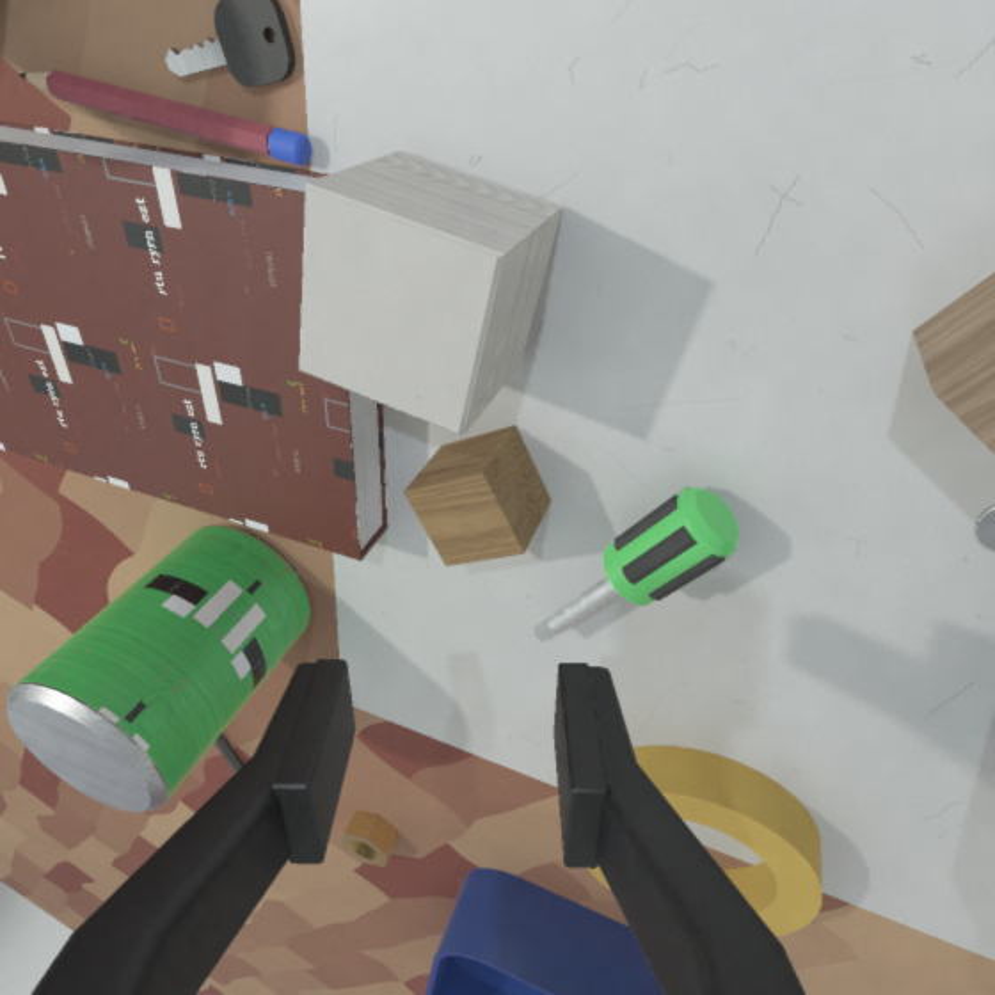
distance left right from fingers to the can?
Answer:
122 mm to the left
Looking at the gripper, is the book off to its left or its right?
Answer:
left
In image terms, is the key left of the end effector? (yes/no)
Answer:
yes
Would the jaws have to travel up or down in the wrist-cam image to be aimed directly at the book?
Answer:
up
